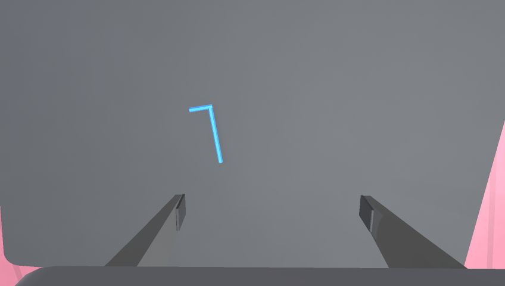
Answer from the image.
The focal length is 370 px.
For alignment with the spot at x=105, y=166, what lateral step should the arm take (millimetres)? -> left by 127
how far ahead of the gripper tips is the spot at x=446, y=127 along its axis
[millimetres] -> 118
Operator question: is the hex key to the gripper's left in this view? -> Yes.
